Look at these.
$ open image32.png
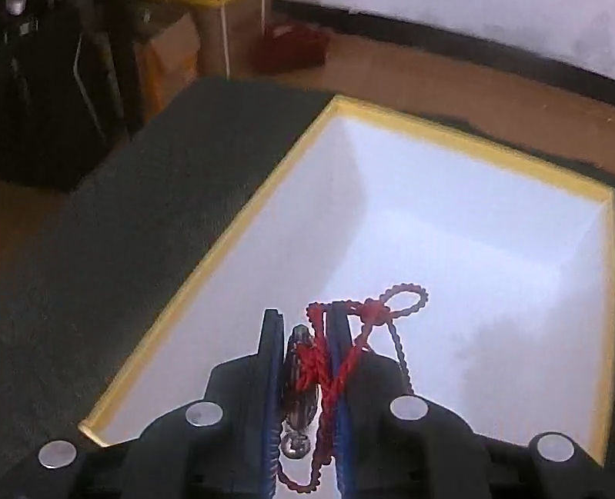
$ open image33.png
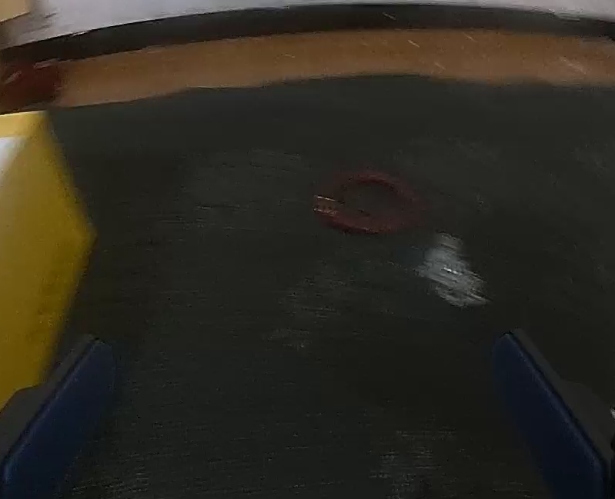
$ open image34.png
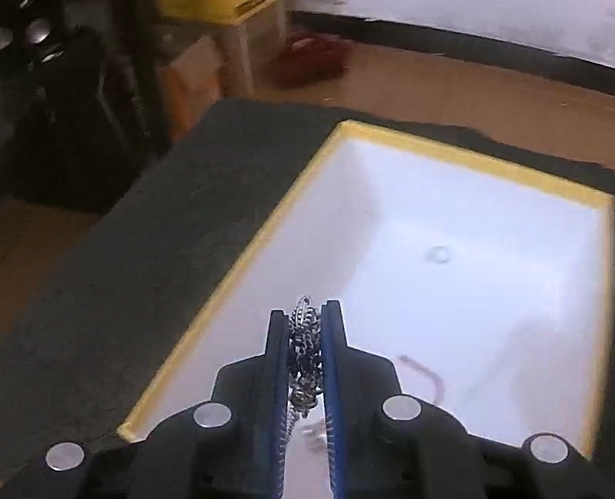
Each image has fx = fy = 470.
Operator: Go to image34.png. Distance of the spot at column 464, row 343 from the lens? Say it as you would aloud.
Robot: Three hundred seventy millimetres
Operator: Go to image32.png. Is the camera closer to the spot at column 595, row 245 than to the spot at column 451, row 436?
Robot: No
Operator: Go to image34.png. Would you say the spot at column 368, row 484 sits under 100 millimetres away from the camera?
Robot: Yes
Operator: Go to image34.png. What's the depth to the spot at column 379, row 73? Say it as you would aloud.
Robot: One thousand four hundred eighty-four millimetres
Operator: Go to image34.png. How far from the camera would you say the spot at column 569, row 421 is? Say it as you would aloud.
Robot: Two hundred forty-six millimetres
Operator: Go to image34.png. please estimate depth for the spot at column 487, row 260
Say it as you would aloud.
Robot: Four hundred twenty-one millimetres
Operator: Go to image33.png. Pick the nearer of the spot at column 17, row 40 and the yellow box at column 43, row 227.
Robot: The yellow box at column 43, row 227
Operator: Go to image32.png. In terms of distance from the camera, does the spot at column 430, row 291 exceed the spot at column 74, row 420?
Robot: Yes
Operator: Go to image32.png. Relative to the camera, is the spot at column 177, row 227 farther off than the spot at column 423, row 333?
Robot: Yes
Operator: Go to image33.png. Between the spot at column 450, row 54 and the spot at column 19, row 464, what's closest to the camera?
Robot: The spot at column 19, row 464
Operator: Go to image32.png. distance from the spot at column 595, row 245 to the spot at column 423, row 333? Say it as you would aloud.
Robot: One hundred fifty millimetres
